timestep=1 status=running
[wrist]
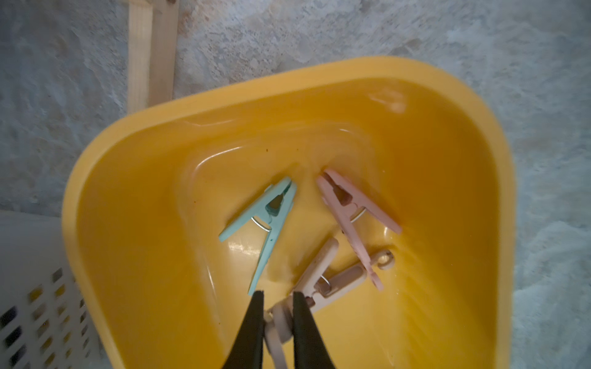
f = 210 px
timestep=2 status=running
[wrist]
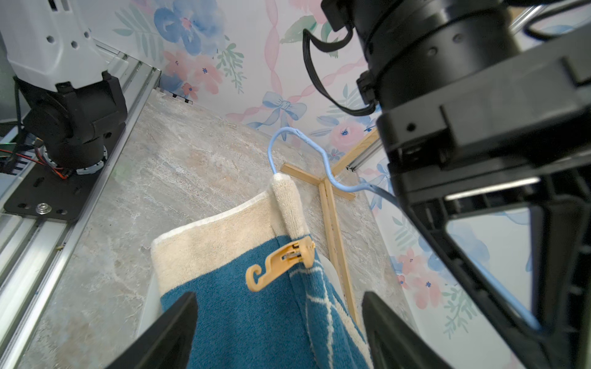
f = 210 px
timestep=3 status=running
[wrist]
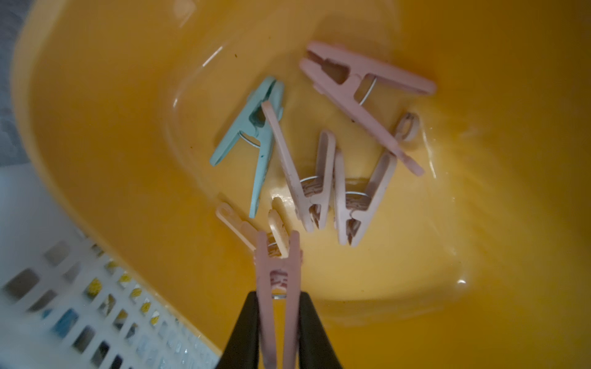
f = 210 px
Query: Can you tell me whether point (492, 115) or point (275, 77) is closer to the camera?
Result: Point (492, 115), it seems.
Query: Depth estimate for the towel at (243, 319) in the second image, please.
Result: It's about 176 millimeters away.
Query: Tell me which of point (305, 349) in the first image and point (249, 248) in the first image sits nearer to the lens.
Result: Going with point (305, 349) in the first image.
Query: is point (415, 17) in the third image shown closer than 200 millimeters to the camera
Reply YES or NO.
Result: YES
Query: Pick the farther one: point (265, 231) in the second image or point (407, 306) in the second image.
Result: Point (407, 306) in the second image sits farther back.
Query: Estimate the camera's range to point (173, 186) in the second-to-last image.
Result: The depth is 380 millimeters.
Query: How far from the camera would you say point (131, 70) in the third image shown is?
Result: 87 millimeters from the camera.
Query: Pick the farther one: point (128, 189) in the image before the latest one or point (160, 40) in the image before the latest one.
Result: Probably point (160, 40) in the image before the latest one.
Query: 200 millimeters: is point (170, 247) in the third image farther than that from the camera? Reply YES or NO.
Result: NO
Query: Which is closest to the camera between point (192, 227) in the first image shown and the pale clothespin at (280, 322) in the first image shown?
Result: I'd say the pale clothespin at (280, 322) in the first image shown.
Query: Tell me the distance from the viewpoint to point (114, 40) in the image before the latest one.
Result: Roughly 473 millimeters.
